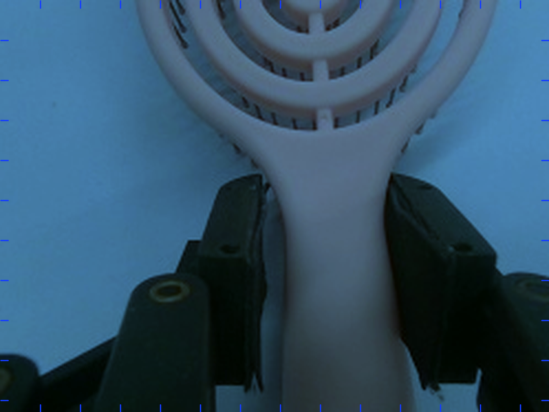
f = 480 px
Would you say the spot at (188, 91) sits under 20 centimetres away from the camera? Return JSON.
{"result": true}

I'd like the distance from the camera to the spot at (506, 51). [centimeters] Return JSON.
{"result_cm": 12.7}

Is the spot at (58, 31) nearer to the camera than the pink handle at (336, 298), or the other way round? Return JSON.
{"result": "pink handle at (336, 298)"}

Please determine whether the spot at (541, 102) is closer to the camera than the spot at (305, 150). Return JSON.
{"result": false}

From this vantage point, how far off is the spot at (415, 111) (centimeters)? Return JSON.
{"result_cm": 8.4}

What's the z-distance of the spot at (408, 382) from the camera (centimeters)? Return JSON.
{"result_cm": 7.9}

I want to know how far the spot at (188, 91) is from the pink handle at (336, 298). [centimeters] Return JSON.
{"result_cm": 4.5}

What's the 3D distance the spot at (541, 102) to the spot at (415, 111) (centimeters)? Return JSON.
{"result_cm": 6.1}

